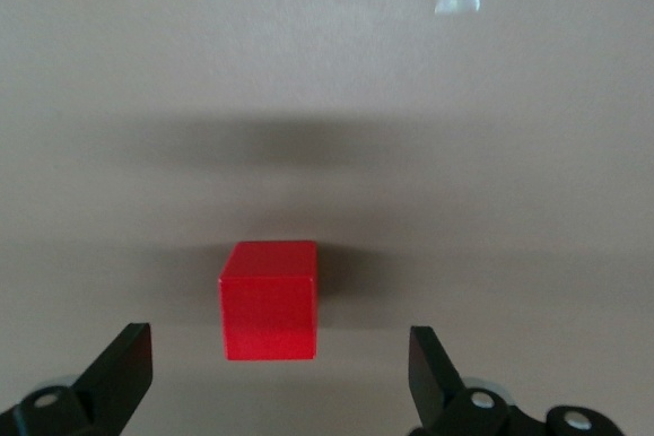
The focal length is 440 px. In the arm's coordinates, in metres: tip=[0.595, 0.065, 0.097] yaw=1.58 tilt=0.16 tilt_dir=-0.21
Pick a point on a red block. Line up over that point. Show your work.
Red block: at (267, 282)
Spot straight below the gripper: (298, 230)
Error right in the picture: about -0.013 m
Error up in the picture: about -0.010 m
Picture right, in the arm's axes = (cos(yaw), sin(yaw)) = (cos(1.58), sin(1.58)) = (-0.009, 1.000)
Picture up, in the arm's axes = (-sin(yaw), cos(yaw)) = (-1.000, -0.009)
Move = error right * picture right + error up * picture up = -0.013 * (-0.009, 1.000) + (-0.010) * (-1.000, -0.009) = (0.010, -0.013) m
Target = tip + move = (0.595, 0.065) + (0.010, -0.013) = (0.605, 0.052) m
Distance to move = sqrt(0.010^2 + (-0.013)^2) = 0.016 m
Already lined up (within 0.02 m)? 0.016 < 0.02, so yes
